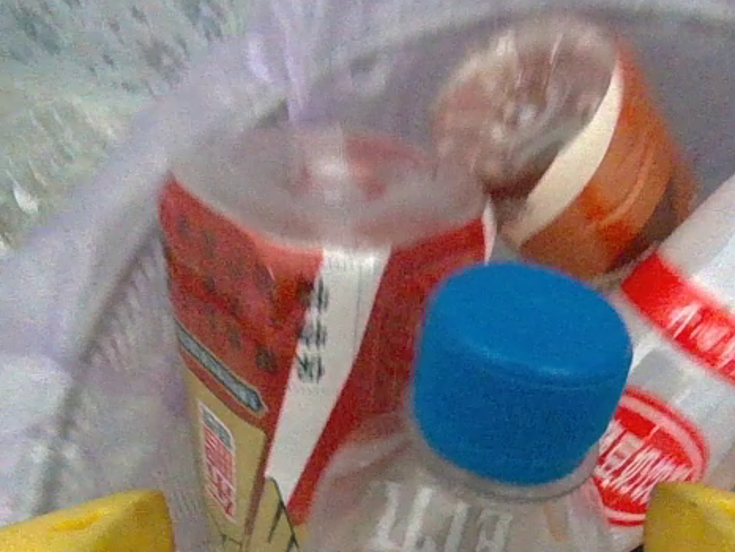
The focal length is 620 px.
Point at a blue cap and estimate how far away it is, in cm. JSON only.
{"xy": [524, 352], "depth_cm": 7.8}
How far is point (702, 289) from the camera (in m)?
0.161
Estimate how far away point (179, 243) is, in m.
0.130
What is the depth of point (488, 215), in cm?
13.9
